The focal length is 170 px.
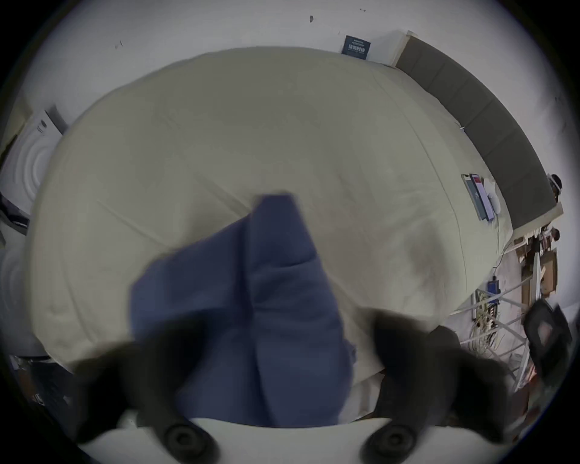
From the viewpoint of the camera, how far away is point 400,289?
0.571ft

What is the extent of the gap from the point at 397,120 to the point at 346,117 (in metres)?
0.152

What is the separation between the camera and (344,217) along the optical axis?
182 mm

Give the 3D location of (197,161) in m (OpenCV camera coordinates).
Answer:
(-0.107, -0.082, 0.168)

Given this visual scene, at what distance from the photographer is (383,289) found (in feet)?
0.558

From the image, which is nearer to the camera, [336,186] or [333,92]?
[336,186]

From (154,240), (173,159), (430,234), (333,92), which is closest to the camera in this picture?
(154,240)

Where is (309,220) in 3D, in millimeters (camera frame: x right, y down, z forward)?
(20, -13, 173)

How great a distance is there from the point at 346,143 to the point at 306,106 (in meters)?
0.091

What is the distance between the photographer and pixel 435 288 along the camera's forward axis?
18.5 centimetres

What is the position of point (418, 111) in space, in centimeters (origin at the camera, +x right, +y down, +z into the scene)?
(37.0, -34.8, 31.9)

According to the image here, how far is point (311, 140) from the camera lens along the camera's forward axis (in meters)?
0.202

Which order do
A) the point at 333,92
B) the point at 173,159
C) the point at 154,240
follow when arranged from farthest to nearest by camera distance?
the point at 333,92 → the point at 173,159 → the point at 154,240

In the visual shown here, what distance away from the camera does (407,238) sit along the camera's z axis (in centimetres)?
19.4

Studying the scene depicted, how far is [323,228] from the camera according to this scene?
0.174m

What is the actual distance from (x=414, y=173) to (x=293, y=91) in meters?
0.249

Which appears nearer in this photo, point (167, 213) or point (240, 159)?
point (167, 213)

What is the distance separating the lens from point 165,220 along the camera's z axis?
0.146 m

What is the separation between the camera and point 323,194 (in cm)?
18.4

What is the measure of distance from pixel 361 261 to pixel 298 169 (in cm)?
12.4

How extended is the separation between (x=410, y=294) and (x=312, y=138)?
238 millimetres

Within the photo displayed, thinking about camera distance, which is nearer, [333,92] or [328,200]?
[328,200]

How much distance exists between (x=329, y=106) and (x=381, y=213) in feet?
0.652
